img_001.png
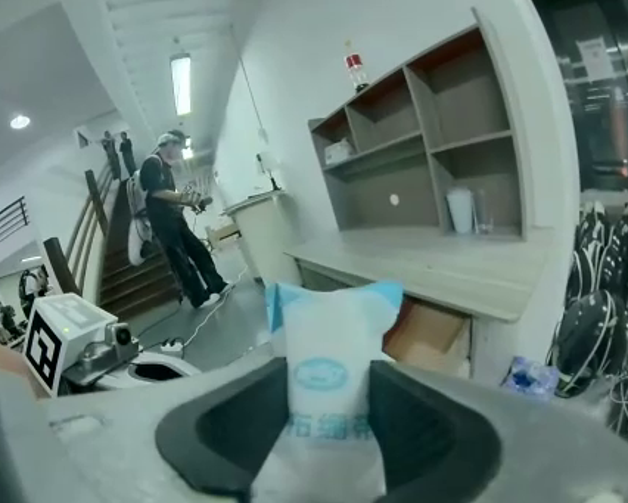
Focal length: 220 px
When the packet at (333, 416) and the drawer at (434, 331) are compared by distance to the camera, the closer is the packet.
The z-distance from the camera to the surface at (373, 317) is 11.1 cm.
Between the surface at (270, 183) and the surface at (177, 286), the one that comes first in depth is the surface at (270, 183).
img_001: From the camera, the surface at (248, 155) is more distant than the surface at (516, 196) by 192.8 cm.
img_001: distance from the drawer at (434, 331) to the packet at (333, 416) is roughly 47.8 cm
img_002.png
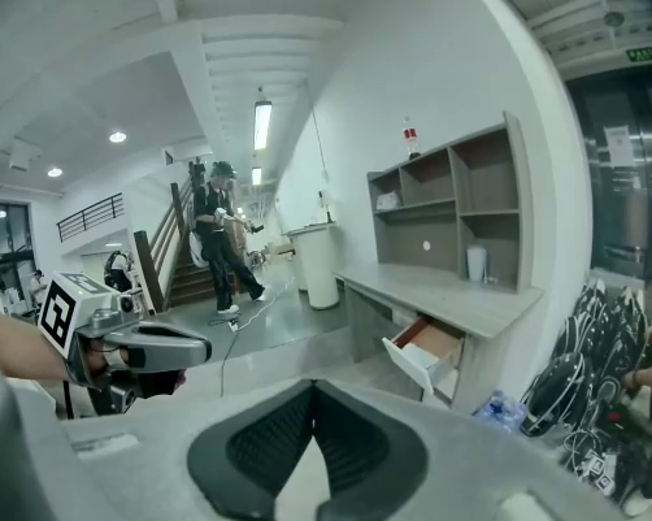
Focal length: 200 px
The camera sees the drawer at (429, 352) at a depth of 56.1 cm.
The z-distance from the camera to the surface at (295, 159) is 307.3 cm.
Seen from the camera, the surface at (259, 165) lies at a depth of 413.4 cm.
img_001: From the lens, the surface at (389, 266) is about 58.3 cm away.
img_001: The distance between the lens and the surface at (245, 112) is 209.9 cm.
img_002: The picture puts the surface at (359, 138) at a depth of 143.6 cm.
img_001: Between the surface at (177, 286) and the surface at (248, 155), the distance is 180.2 cm.
